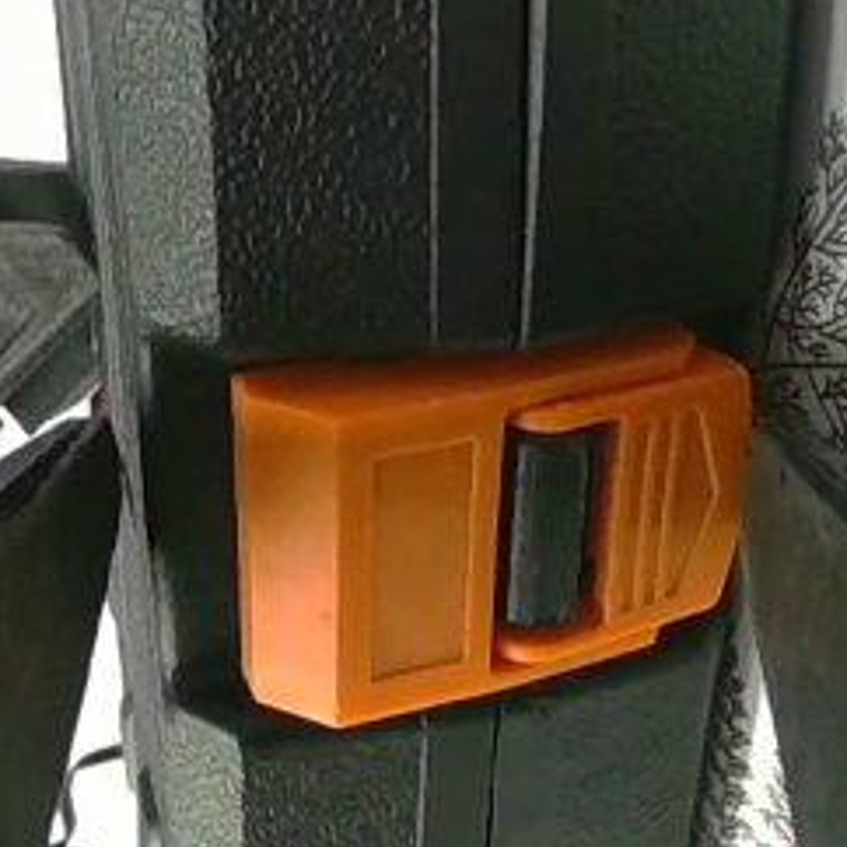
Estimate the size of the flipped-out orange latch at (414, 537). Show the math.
Actual size ≈ 5.2 cm
Edges: (238, 554), (739, 506)
Size in the image = √((739 - 238)² + (554 - 506)²) = 503 px
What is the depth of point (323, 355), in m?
0.126
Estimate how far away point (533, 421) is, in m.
0.127
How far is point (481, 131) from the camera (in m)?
0.122
